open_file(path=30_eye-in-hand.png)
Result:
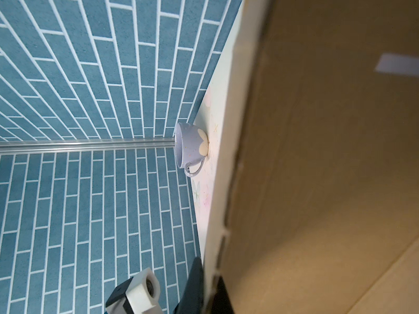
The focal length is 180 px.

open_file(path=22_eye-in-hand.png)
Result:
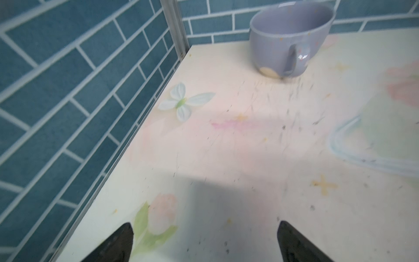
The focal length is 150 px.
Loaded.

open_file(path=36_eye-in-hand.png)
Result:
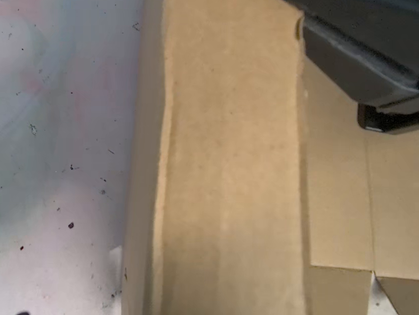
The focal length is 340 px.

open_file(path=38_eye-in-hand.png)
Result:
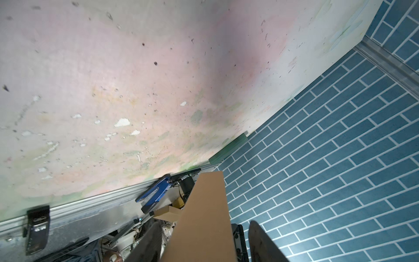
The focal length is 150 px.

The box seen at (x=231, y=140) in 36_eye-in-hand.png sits 8.7 centimetres from the camera.
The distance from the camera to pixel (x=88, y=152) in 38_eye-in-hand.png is 23.0 centimetres.
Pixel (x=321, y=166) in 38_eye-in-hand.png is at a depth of 62.8 centimetres.
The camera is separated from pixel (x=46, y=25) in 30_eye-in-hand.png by 31.3 centimetres.
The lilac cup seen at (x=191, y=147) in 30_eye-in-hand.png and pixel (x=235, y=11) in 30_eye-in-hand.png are 27.8 centimetres apart.
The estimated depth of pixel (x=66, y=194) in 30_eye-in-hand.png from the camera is 62.5 centimetres.
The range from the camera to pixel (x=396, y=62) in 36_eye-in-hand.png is 10.7 centimetres.
